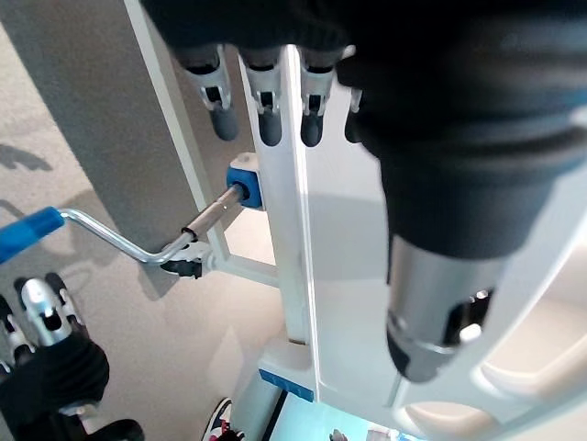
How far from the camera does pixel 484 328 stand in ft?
0.852

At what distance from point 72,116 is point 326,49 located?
1.866ft

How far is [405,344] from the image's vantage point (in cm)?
9.2

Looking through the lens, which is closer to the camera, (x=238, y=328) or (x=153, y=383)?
(x=153, y=383)

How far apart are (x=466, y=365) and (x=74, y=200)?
2.071ft

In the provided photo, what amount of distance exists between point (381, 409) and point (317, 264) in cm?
30.2

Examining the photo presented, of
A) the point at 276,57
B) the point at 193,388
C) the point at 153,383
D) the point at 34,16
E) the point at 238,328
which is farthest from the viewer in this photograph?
the point at 238,328

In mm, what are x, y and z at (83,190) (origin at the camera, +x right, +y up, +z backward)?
(-379, 80, -506)

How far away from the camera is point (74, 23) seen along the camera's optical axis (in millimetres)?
442

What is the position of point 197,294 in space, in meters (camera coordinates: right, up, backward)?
(-0.286, -0.161, -0.805)

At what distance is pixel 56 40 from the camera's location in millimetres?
428

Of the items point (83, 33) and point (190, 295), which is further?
point (190, 295)

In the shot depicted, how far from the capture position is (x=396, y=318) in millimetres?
90

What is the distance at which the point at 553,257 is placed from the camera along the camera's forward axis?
197 millimetres

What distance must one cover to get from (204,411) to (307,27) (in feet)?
3.689

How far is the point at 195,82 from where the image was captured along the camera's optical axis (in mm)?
122

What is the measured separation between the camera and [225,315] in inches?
36.74

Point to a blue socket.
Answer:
(245, 184)
